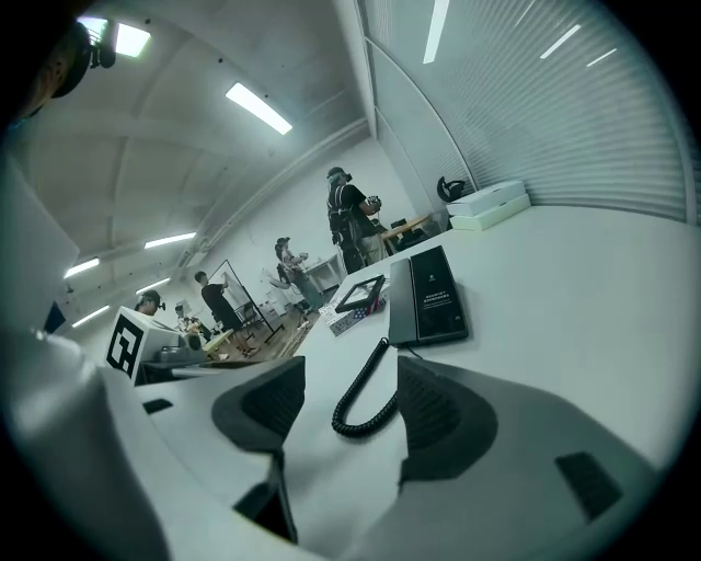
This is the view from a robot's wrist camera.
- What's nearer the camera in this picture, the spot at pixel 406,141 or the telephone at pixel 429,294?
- The telephone at pixel 429,294
